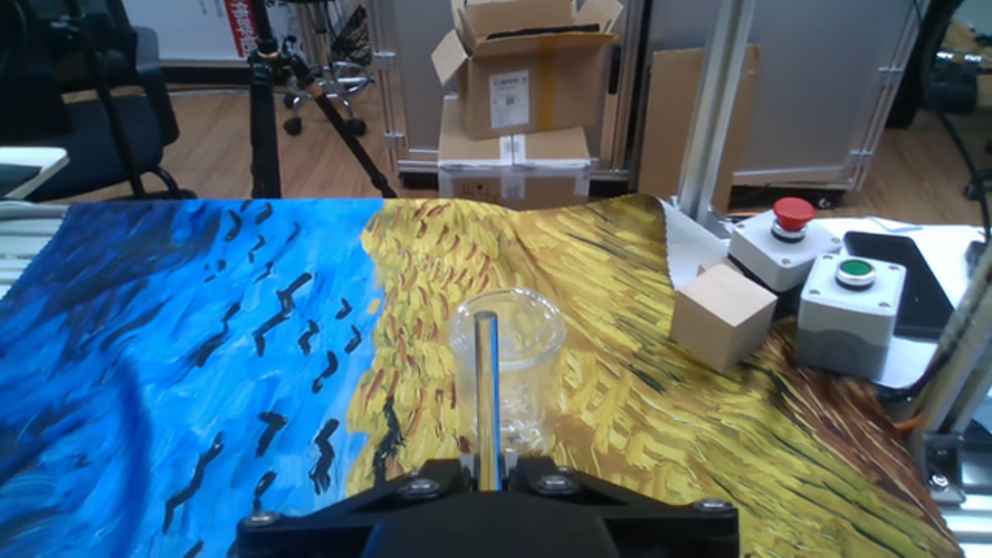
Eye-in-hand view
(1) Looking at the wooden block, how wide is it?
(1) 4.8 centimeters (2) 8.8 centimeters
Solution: 2
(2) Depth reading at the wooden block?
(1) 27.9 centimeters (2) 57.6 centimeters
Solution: 2
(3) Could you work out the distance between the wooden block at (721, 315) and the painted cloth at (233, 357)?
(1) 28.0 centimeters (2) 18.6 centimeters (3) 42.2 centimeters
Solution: 3
